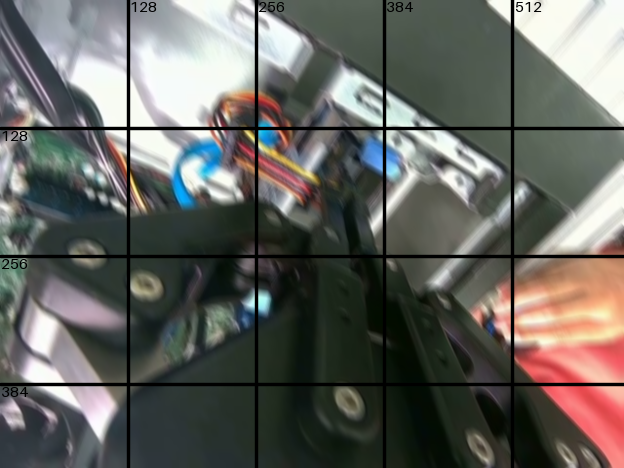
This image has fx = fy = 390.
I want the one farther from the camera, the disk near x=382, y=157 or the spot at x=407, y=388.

It's the disk near x=382, y=157.

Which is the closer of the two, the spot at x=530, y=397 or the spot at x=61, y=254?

That's the spot at x=61, y=254.

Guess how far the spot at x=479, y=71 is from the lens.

Depth: 0.127 metres.

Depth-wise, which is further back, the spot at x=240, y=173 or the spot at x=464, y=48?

The spot at x=240, y=173 is more distant.

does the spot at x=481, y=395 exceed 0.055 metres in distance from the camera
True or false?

True.

